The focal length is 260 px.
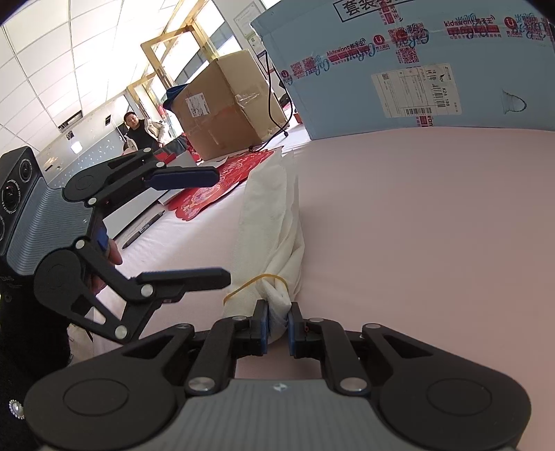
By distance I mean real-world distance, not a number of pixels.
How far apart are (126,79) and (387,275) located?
509.5 cm

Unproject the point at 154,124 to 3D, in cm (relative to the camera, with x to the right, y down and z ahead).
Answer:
(-173.2, -172.3, 305.2)

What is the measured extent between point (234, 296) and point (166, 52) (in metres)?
4.297

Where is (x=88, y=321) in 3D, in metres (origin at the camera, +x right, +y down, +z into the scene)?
(-0.107, 0.042, 0.113)

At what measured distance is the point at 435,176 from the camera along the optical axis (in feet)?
0.711

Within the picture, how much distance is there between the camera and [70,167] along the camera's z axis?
3857 millimetres

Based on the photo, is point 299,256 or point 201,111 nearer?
point 299,256

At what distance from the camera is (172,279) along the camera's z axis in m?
0.140

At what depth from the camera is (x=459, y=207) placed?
0.170m

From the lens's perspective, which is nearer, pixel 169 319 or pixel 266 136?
pixel 169 319

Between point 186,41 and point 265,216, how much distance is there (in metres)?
4.088

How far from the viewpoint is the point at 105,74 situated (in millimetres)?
2626

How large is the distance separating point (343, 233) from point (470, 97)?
0.900 feet

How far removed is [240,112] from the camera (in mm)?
638

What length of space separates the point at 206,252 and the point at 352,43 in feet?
1.218

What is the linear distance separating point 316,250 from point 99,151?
19.161ft

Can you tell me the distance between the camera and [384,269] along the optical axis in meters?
0.166

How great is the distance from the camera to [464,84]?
223mm

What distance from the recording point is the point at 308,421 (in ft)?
0.142

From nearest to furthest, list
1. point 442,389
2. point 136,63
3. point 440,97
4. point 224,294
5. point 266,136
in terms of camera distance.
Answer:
point 442,389 → point 224,294 → point 440,97 → point 266,136 → point 136,63

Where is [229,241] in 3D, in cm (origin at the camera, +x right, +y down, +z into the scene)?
(-5.8, -0.6, 30.4)

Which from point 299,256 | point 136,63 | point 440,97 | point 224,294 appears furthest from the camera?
point 136,63

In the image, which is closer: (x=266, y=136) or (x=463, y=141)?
(x=463, y=141)
